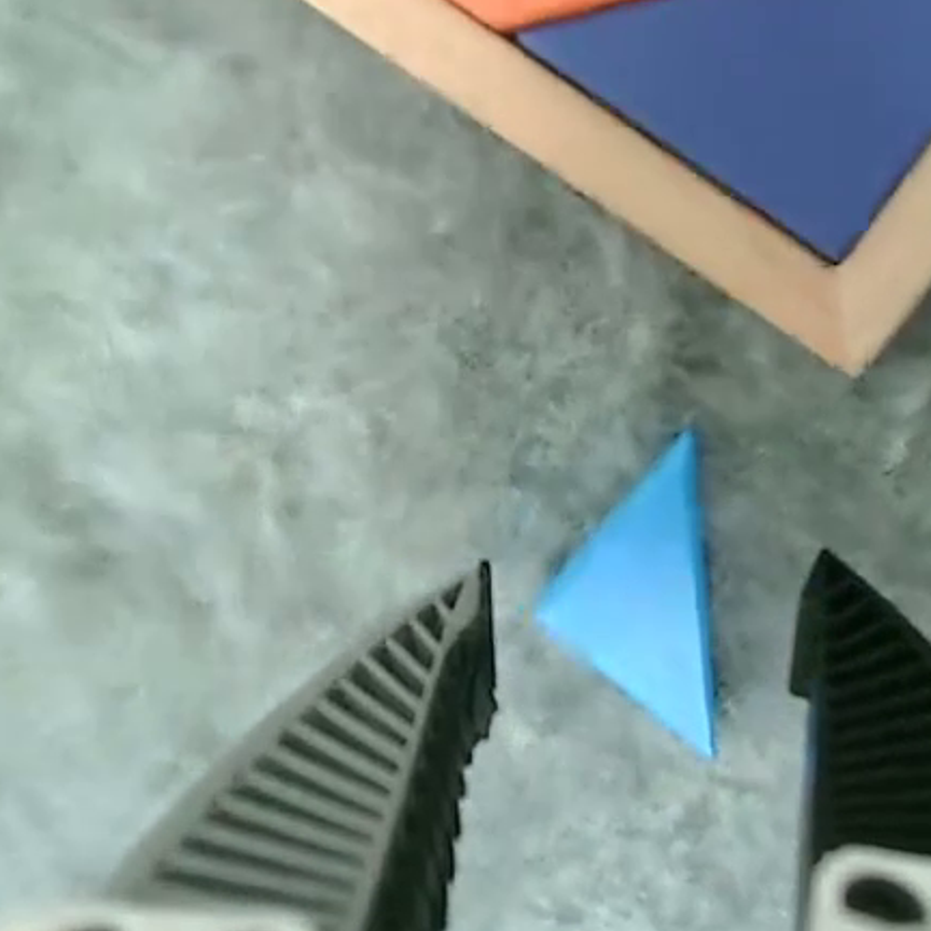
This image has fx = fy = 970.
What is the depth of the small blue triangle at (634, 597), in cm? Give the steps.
Real span: about 2.4 cm
Endpoints: (540, 604), (706, 592)
Span in the image = sqrt((706 - 540)^2 + (604 - 592)^2) = 166 px
Depth = focal length * real span / span in the image = 970 * 2.4 / 166 = 14.0 cm
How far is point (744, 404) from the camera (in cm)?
13.7
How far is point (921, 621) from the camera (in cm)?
14.1
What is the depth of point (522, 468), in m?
0.145
